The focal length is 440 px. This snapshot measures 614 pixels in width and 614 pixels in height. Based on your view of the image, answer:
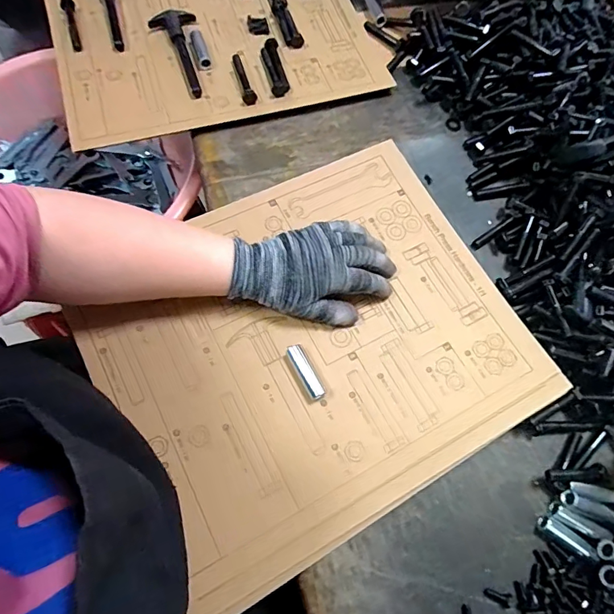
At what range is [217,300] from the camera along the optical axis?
411mm

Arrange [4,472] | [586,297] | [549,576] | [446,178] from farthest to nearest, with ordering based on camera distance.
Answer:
[446,178] → [586,297] → [549,576] → [4,472]

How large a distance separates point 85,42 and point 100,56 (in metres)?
0.026

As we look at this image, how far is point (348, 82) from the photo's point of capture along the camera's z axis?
21.23 inches

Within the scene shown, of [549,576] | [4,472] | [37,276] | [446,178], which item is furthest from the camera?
[446,178]

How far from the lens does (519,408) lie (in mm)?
393

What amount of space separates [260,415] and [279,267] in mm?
130

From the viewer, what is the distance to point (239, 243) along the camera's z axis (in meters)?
0.378

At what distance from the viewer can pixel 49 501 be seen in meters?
0.230

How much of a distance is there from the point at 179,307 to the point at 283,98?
0.286 meters

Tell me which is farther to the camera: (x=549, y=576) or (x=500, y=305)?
(x=500, y=305)

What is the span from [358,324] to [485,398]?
0.133 meters

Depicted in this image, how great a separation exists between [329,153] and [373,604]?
1.474 ft

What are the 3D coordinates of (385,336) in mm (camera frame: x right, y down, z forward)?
(75, 28, 414)

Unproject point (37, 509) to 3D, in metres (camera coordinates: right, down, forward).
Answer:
(-0.137, 0.103, 0.224)

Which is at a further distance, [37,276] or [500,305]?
[500,305]

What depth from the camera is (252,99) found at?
51.0cm

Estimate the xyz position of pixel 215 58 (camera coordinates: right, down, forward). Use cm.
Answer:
(-11.2, -30.4, 53.6)

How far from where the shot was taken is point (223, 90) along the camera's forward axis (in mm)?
519

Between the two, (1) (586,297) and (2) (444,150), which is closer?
(1) (586,297)

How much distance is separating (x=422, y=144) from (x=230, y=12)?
30.5cm

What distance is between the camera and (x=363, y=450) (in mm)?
371

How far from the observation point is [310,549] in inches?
13.43
